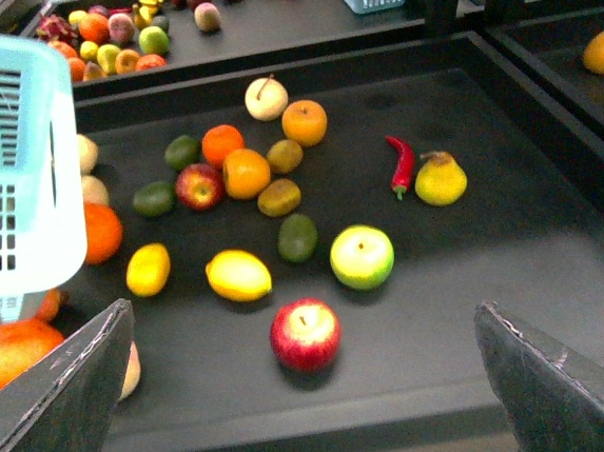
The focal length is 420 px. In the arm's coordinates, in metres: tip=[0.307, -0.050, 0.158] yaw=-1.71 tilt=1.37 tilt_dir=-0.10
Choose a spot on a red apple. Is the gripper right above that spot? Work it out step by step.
Red apple: at (306, 333)
Going straight down, the gripper lands: below the picture
Error right in the picture: about -0.016 m
Error up in the picture: about 0.210 m
Picture right, in the arm's axes = (cos(yaw), sin(yaw)) = (cos(-1.71), sin(-1.71)) = (-0.139, -0.990)
Picture up, in the arm's axes = (-sin(yaw), cos(yaw)) = (0.990, -0.139)
Move = error right * picture right + error up * picture up = -0.016 * (-0.139, -0.990) + 0.210 * (0.990, -0.139) = (0.210, -0.013) m
Target = tip + move = (0.307, -0.050) + (0.210, -0.013) = (0.517, -0.063) m
Distance to move = sqrt(0.210^2 + (-0.013)^2) = 0.210 m
Lined up (within 0.02 m)? 0.210 >= 0.02, so no
